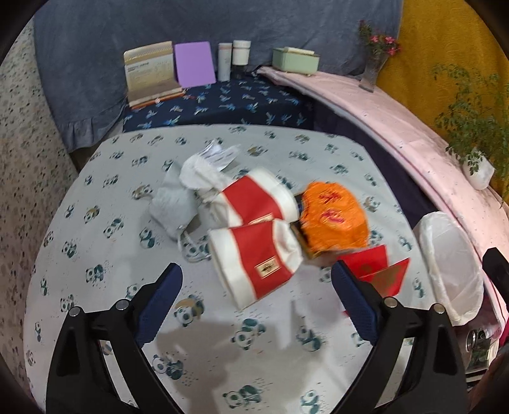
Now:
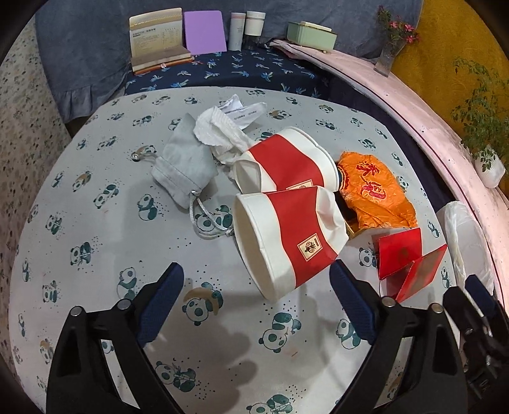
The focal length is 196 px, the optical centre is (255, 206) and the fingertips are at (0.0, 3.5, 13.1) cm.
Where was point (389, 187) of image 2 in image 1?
[349, 211]
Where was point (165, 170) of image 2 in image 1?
[159, 209]
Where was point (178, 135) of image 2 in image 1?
[168, 180]
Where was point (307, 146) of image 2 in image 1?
[269, 185]
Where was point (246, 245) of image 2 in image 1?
[218, 267]
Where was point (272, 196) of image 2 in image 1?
[235, 231]
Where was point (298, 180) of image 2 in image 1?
[260, 215]
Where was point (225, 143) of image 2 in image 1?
[205, 185]
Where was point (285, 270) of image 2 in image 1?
[245, 286]
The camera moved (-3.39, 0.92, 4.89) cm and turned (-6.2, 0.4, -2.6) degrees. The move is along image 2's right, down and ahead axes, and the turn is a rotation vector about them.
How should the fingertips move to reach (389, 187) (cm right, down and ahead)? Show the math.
Same point in image 1: (349, 211)
Lens distortion: too large to triangulate
Estimated depth ~ 18.8 cm
Right of the camera ~ 15.6 cm
Down from the camera ~ -2.2 cm
Offset = (right, down, depth) - fingertips = (15.6, -2.2, 18.8) - (0.0, 3.5, 13.1) = (15.6, -5.7, 5.7) cm
Between the fingers? no
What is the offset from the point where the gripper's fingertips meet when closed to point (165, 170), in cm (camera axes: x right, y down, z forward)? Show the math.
Same point in image 1: (159, 209)
Lens distortion: too large to triangulate
Estimated depth ~ 18.1 cm
Right of the camera ~ -9.0 cm
Down from the camera ~ -3.6 cm
Offset = (right, down, depth) - fingertips = (-9.0, -3.6, 18.1) - (0.0, 3.5, 13.1) = (-9.0, -7.1, 5.0) cm
Between the fingers? no
